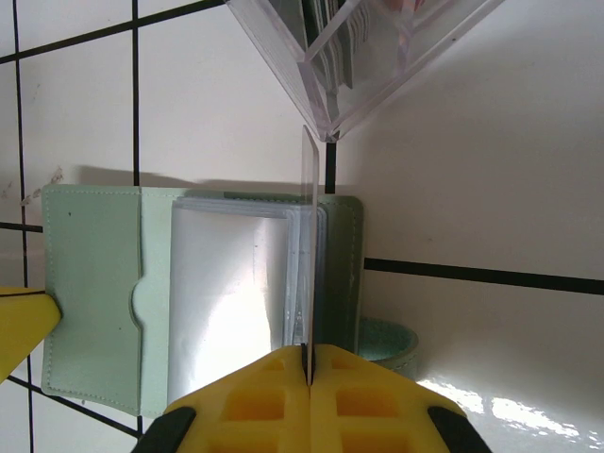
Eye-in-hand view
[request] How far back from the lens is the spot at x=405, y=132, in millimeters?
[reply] 119
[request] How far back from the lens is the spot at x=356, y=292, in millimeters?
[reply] 125
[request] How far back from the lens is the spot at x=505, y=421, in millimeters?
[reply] 111
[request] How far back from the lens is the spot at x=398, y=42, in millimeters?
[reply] 117
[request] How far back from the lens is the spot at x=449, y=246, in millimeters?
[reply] 115
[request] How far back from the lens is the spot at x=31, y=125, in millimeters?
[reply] 213
